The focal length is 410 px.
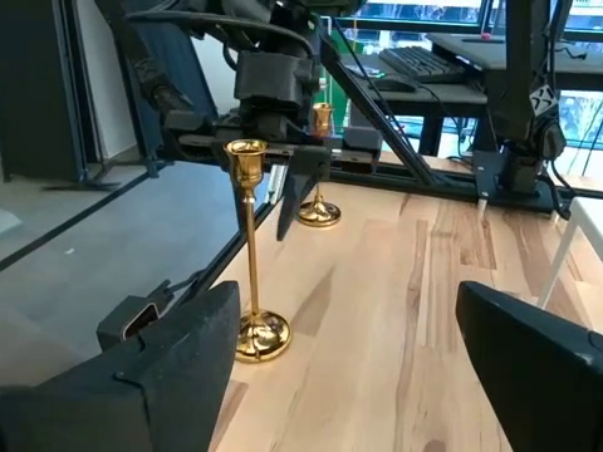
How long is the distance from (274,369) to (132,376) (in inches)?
12.61

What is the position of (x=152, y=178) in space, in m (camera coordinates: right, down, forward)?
(-1.004, -0.319, 2.790)

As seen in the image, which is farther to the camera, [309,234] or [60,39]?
[60,39]

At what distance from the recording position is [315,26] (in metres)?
0.375

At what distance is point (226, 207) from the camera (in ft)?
8.023

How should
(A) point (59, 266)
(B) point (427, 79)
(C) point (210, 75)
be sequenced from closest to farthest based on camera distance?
(B) point (427, 79), (A) point (59, 266), (C) point (210, 75)

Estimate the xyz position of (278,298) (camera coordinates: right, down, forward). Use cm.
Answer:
(-2.5, 7.9, 44.5)

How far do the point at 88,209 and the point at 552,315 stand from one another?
2.668 metres

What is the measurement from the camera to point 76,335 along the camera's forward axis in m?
1.553

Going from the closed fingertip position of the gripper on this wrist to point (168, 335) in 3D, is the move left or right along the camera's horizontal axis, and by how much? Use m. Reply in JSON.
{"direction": "left", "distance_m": 0.039}

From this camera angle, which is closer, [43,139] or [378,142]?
[378,142]

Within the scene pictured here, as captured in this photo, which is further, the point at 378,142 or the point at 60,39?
the point at 60,39

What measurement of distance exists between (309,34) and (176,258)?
5.816ft

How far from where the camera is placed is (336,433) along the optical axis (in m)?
0.310

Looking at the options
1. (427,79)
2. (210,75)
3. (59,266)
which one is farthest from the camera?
(210,75)

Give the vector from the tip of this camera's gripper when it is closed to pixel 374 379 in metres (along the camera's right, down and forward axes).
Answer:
(0.050, 0.116, 0.244)

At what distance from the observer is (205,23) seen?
0.322 metres

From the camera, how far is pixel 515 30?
20.02 inches

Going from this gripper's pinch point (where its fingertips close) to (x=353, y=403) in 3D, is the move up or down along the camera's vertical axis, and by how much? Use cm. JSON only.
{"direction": "down", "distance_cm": 12.8}

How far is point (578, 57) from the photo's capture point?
1044mm

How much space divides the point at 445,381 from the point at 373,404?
7.0cm

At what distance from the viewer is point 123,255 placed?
2.005m

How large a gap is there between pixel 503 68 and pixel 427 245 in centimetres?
67.3

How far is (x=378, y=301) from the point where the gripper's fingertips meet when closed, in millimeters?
346

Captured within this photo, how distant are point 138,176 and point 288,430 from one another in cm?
276.7

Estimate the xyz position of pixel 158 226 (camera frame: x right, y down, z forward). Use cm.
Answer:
(-77.7, 0.3, 225.4)

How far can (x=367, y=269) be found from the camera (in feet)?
1.608
